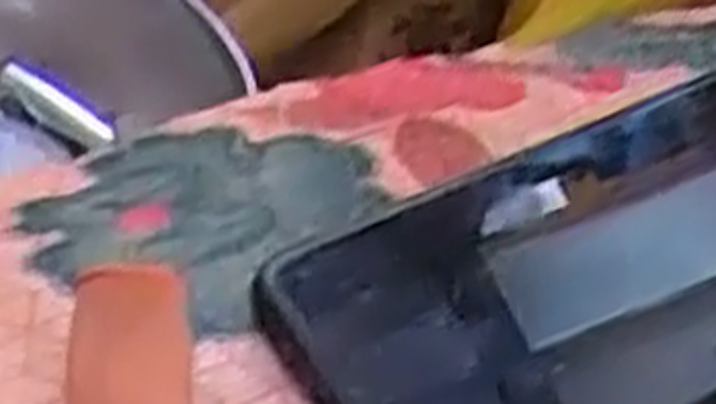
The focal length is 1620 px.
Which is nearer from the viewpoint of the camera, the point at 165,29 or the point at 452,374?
the point at 452,374

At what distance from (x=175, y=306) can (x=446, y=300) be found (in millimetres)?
58

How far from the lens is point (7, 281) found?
35.2 centimetres

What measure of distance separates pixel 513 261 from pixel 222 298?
0.208ft

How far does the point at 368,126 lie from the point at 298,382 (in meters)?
0.10

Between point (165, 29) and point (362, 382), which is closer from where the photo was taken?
point (362, 382)

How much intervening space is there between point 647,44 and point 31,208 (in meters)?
0.17

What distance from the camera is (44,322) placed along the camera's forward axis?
1.116ft

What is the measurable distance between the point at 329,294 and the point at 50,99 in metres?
0.17

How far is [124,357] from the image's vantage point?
0.32 meters

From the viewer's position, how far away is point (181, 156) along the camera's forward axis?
406 mm

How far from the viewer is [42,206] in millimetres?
385

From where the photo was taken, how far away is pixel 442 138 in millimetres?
409

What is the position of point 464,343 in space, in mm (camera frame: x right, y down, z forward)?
(22, 30, 338)

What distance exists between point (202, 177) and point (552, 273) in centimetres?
9.2

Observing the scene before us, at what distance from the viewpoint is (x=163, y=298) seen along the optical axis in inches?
12.74

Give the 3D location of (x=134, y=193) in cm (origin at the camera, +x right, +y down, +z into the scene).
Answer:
(-5.4, -0.2, 38.8)

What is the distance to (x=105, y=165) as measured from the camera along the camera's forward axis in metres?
0.41

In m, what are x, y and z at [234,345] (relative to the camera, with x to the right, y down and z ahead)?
(-0.026, 0.030, 0.339)

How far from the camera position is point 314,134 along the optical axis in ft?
1.36
